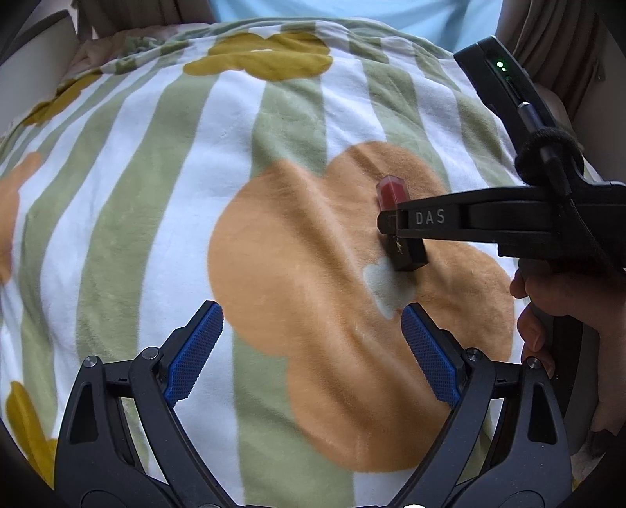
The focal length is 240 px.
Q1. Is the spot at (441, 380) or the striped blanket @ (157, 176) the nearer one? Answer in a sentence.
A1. Between the spot at (441, 380) and the striped blanket @ (157, 176), the one that comes first in depth is the spot at (441, 380).

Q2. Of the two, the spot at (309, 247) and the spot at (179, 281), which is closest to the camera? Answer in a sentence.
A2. In this photo, of the spot at (309, 247) and the spot at (179, 281), the one closer to the camera is the spot at (179, 281).

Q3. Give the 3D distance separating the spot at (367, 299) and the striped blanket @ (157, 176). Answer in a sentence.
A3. The distance separating the spot at (367, 299) and the striped blanket @ (157, 176) is roughly 213 mm.

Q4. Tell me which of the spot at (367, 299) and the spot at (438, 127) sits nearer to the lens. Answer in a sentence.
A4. In the comparison between the spot at (367, 299) and the spot at (438, 127), the closer to the camera is the spot at (367, 299).

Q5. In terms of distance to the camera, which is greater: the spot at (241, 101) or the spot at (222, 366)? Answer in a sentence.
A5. For the spot at (241, 101) versus the spot at (222, 366), the deeper object is the spot at (241, 101).

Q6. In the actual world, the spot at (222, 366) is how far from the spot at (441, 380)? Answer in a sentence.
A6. Measured point to point, the spot at (222, 366) and the spot at (441, 380) are 122 mm apart.

